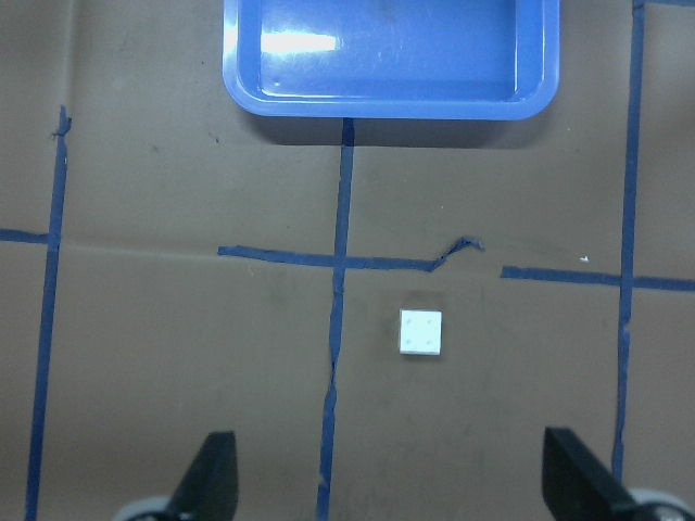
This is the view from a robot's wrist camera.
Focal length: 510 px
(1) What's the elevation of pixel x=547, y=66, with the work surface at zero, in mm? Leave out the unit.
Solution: 33
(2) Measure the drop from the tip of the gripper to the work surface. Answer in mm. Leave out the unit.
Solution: 255
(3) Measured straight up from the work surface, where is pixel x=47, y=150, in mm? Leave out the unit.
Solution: 0
